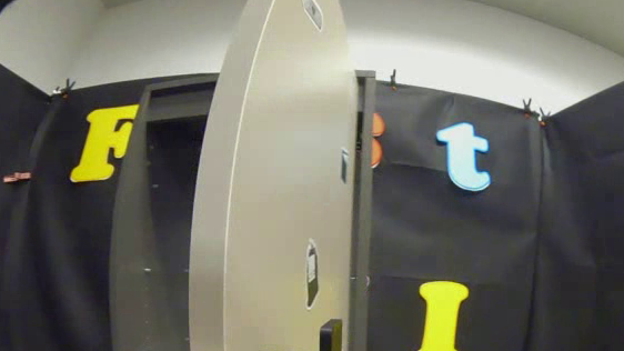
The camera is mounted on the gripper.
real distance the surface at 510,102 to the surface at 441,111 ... 380 millimetres
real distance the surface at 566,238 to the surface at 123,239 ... 1302 millimetres
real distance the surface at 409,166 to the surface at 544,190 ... 556 millimetres
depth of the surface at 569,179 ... 1043 millimetres
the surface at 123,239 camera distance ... 647 millimetres
